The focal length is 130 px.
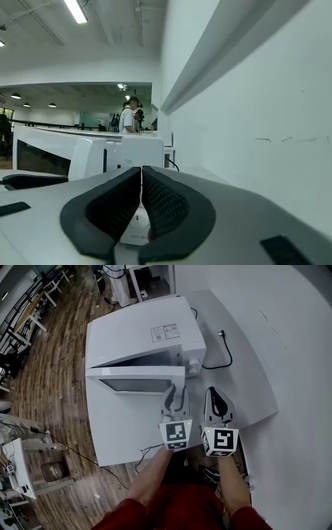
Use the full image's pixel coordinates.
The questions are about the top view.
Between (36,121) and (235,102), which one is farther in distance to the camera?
(36,121)

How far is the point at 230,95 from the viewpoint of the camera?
0.622 m

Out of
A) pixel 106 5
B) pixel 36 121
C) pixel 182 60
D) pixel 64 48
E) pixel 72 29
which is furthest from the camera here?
pixel 36 121

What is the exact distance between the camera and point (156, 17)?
1691 millimetres

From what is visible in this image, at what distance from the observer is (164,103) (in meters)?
2.061

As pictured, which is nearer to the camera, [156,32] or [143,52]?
[156,32]

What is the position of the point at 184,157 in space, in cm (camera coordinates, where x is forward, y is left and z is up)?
(146.2, -21.2, -27.8)

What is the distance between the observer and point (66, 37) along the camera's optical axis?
2038 millimetres

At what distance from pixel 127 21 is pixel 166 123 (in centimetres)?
233.4

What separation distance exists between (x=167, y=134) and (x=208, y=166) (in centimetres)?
116.4

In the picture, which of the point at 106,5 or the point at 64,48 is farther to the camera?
the point at 64,48

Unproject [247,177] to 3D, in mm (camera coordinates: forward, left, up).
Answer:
(525, -354, -207)

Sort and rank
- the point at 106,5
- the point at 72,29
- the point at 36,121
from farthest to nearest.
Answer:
1. the point at 36,121
2. the point at 72,29
3. the point at 106,5

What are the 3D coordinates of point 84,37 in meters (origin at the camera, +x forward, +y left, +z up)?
(2.186, 2.029, 2.385)

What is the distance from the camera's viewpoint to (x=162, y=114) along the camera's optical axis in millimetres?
2696

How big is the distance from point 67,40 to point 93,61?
3.666ft

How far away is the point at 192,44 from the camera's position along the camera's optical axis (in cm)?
64.2

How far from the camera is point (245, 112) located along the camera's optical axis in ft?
1.738

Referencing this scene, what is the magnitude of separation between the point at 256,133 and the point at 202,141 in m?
0.540

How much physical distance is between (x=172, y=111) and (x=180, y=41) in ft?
4.333

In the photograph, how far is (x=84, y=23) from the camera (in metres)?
1.754

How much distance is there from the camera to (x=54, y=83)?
2335 mm

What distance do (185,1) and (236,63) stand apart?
62.9 cm
